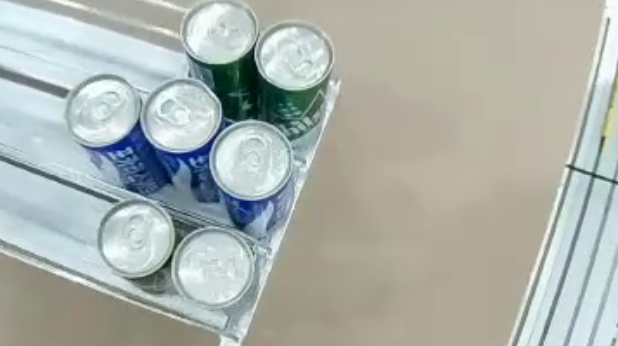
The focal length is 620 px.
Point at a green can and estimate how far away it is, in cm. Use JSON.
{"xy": [291, 49], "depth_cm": 39.2}
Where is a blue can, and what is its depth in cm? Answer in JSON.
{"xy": [250, 158], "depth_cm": 38.1}
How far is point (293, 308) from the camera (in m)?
0.51
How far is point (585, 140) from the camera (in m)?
0.69
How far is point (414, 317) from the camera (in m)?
0.52
